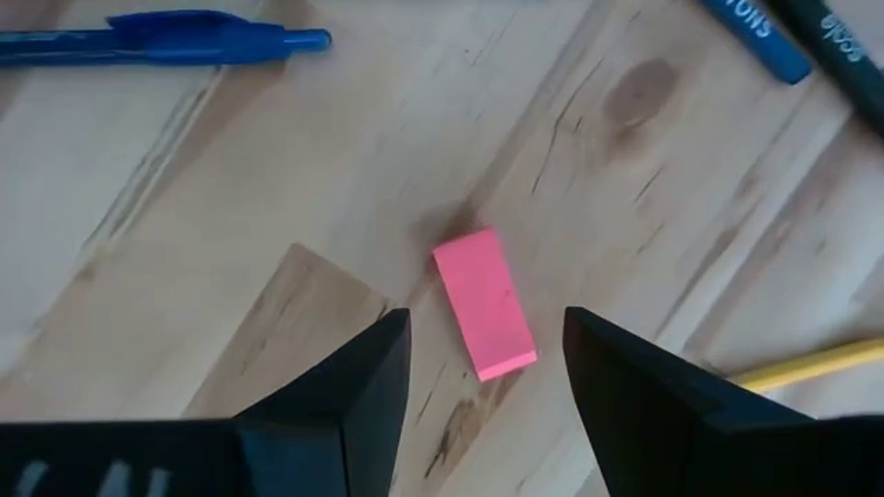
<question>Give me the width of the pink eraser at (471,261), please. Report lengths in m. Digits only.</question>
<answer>0.021</answer>
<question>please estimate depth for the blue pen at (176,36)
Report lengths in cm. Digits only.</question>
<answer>12.3</answer>
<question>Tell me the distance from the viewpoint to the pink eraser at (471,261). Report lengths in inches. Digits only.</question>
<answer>5.7</answer>
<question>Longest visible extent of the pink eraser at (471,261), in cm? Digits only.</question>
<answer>4.9</answer>
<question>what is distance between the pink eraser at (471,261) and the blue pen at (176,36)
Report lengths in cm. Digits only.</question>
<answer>10.7</answer>
